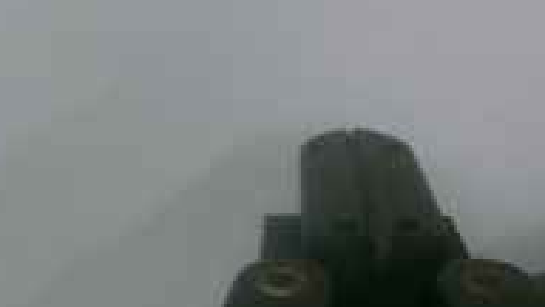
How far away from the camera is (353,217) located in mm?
79

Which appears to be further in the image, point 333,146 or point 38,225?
point 38,225

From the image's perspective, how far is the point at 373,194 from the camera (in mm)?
84

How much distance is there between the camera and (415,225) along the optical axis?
7.7 centimetres

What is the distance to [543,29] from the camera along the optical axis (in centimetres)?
12.7

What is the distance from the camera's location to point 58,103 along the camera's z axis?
12.8 centimetres

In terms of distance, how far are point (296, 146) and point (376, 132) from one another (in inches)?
0.62

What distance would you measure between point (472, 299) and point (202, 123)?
0.235 feet

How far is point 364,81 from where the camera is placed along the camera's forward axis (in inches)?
4.93

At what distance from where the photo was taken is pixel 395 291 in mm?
75

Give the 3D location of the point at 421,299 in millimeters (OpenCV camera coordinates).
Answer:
(18, 18, 74)

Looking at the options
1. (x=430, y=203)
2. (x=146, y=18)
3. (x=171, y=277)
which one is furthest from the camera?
(x=146, y=18)

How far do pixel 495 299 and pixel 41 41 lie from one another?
109mm

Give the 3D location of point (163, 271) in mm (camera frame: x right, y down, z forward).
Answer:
(-20, 21, 113)

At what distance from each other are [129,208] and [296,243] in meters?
0.046

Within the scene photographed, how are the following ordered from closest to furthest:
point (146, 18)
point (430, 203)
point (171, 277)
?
point (430, 203) < point (171, 277) < point (146, 18)

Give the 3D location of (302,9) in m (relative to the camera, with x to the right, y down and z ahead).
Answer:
(0.007, -0.031, 0.133)

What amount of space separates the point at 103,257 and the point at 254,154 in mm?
34

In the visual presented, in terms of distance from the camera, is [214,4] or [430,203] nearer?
[430,203]

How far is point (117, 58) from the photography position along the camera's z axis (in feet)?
0.432

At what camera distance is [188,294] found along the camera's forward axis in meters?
0.111

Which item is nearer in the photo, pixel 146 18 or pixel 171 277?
pixel 171 277

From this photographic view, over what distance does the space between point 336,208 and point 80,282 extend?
2.21 inches
